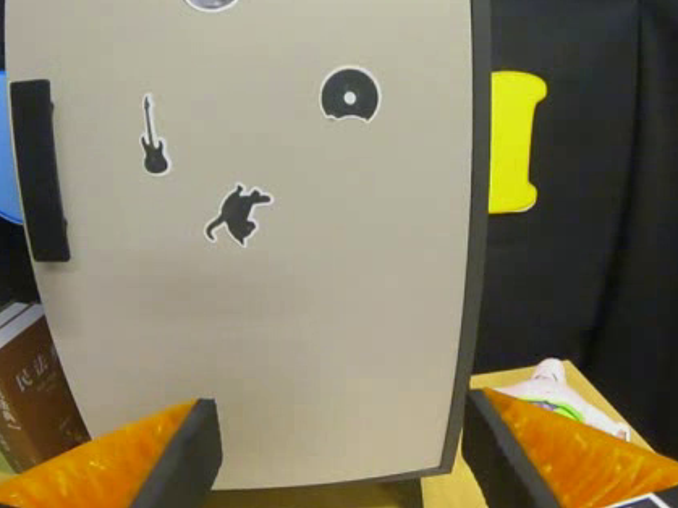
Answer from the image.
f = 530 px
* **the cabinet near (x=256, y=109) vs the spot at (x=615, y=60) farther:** spot at (x=615, y=60)
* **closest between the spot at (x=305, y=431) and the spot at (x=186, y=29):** spot at (x=186, y=29)
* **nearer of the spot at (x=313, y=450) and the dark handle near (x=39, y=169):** dark handle near (x=39, y=169)
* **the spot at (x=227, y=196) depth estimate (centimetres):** 34
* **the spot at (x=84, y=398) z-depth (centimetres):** 40
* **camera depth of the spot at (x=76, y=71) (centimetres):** 30
